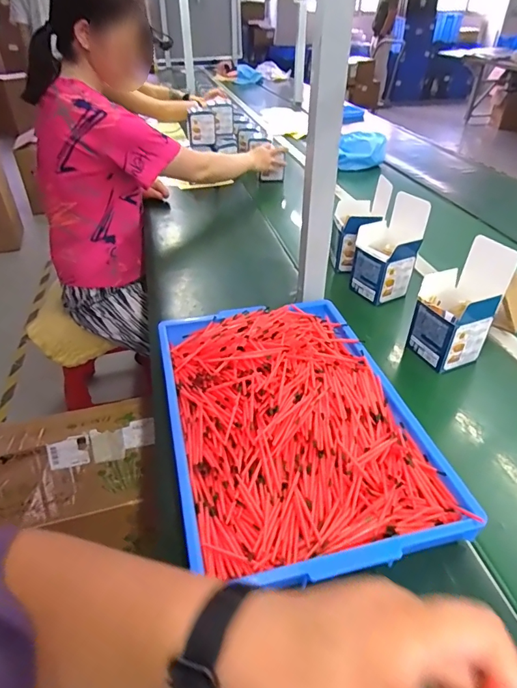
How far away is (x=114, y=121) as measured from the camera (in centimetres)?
97.5

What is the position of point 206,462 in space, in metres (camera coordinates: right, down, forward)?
(-0.058, 0.132, 0.487)

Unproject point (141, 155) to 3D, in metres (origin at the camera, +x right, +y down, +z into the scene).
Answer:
(-0.276, -0.447, 1.035)

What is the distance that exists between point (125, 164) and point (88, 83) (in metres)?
0.200

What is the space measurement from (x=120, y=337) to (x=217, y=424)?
771 millimetres

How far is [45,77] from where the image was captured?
1.067 meters

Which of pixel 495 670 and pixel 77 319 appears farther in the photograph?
pixel 77 319

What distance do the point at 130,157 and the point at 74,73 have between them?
0.231 meters

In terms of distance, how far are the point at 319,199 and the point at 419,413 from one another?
1.244 feet

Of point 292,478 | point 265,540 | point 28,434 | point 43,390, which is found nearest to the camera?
point 265,540

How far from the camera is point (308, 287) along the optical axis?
77.1 centimetres

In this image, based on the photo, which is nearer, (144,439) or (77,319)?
(144,439)

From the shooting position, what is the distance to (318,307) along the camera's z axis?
0.731m

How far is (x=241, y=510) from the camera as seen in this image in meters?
0.450

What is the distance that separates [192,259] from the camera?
1.067 meters

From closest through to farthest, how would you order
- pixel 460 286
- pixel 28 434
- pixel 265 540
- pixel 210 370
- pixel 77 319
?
pixel 265 540
pixel 210 370
pixel 460 286
pixel 28 434
pixel 77 319

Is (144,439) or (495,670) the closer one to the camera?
(495,670)

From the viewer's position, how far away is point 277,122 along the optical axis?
7.438 ft

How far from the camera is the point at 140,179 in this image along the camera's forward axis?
1070 mm

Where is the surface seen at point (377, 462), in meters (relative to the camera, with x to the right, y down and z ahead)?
(0.132, 0.132, 0.487)

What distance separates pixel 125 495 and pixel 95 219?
0.677 metres

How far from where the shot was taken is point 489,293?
2.111ft

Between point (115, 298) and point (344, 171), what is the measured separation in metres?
0.892
